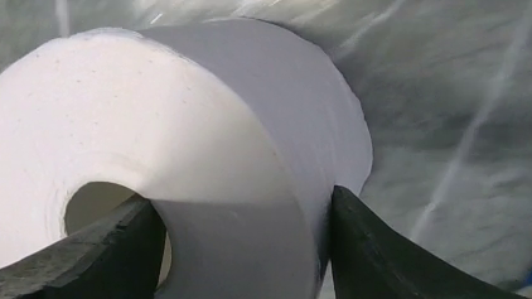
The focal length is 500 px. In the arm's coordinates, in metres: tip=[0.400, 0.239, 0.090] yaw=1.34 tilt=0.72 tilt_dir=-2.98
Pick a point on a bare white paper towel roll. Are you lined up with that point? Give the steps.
Bare white paper towel roll: pixel (230, 121)
Spot straight below the gripper: (245, 199)
Error right in the image ≈ 0.008 m (measured parallel to the ground, though from here the point appears left of the landing spot)
Error up in the image ≈ 0.030 m
Image right, in the arm's axes = (cos(yaw), sin(yaw)) = (cos(1.34), sin(1.34)) = (0.229, 0.973)
Image up, in the arm's axes = (-sin(yaw), cos(yaw)) = (-0.973, 0.229)
Move = error right * image right + error up * image up = 0.008 * (0.229, 0.973) + 0.030 * (-0.973, 0.229) = (-0.027, 0.015) m
Target = tip + move = (0.400, 0.239) + (-0.027, 0.015) = (0.373, 0.254) m
Distance to move = sqrt((-0.027)^2 + 0.015^2) = 0.031 m
Lined up (within 0.02 m)? 0.031 >= 0.02, so no
